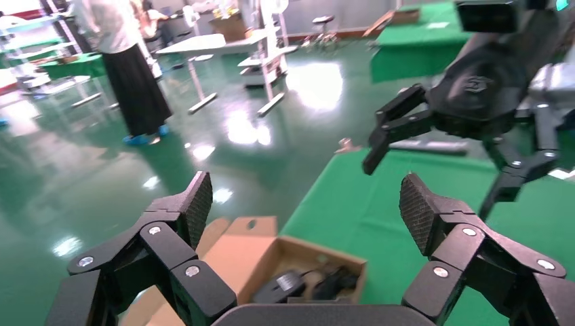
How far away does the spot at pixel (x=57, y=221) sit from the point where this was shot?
2.193m or so.
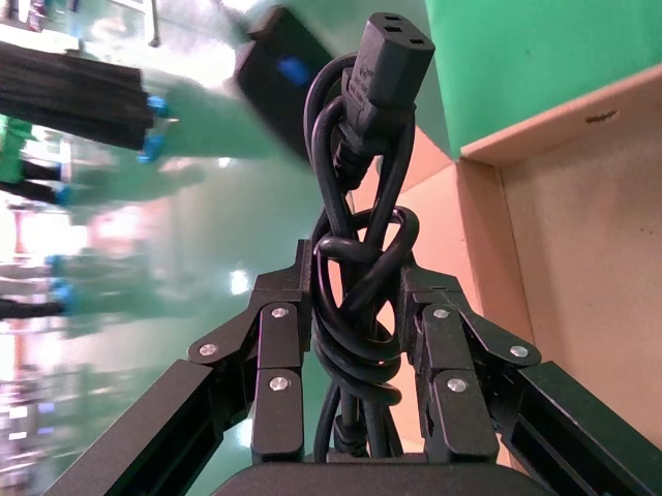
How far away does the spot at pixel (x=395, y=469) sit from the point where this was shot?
0.071m or so.
